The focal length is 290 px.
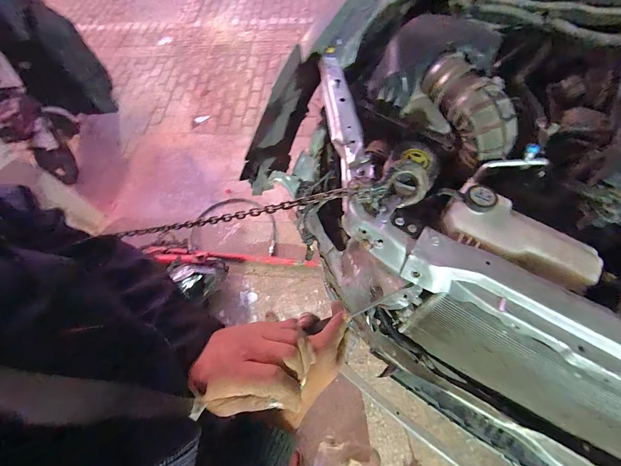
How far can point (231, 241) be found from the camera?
5.332ft

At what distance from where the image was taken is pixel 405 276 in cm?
48.1

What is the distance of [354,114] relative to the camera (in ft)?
1.952

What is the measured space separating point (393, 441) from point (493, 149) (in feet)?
3.815

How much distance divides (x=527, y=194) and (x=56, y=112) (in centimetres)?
275.0

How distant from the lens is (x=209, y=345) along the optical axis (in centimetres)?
32.0

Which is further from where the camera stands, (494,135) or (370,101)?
(370,101)

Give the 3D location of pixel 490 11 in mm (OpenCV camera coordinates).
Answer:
(489, -599, 789)

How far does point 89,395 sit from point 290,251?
1.352 meters

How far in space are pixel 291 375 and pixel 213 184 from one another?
1819 millimetres

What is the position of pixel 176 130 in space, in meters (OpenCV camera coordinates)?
(-1.085, -0.831, 2.367)

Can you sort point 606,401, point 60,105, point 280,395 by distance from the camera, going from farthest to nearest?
point 60,105 > point 606,401 > point 280,395

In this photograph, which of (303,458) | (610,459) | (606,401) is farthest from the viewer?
(303,458)

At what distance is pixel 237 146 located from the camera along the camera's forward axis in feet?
6.880

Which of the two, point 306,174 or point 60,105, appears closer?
point 306,174

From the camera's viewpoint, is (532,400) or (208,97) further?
(208,97)

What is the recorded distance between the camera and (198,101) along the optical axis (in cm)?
246.1

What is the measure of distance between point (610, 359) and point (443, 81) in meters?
0.526

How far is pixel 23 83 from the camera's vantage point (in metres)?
1.731

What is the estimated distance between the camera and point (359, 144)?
552 mm

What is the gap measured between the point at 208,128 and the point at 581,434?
2.564 m

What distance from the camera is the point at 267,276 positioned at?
1.504m

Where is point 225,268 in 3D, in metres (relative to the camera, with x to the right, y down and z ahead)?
(-0.433, 0.181, 1.486)
